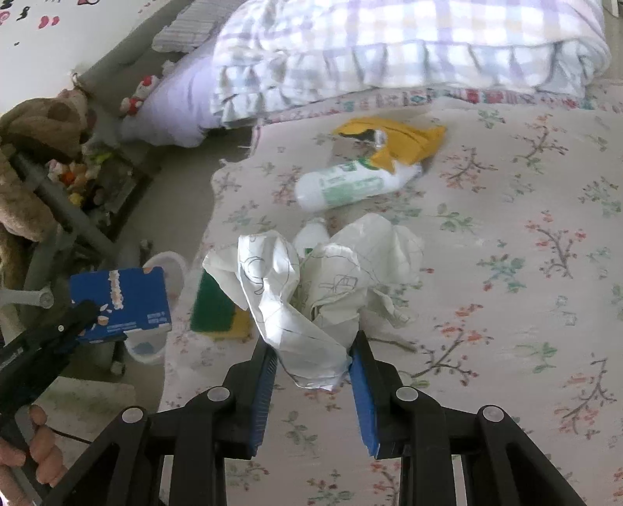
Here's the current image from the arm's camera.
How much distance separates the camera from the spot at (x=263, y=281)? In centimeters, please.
About 10.9 centimeters

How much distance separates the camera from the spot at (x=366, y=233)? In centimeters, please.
About 12.3 centimeters

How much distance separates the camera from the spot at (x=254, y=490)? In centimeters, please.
About 19.5 centimeters

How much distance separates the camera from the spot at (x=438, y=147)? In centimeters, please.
About 24.9 centimeters

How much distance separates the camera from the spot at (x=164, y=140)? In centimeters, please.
About 114.2 centimeters

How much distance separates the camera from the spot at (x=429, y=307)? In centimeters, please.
About 20.1 centimeters

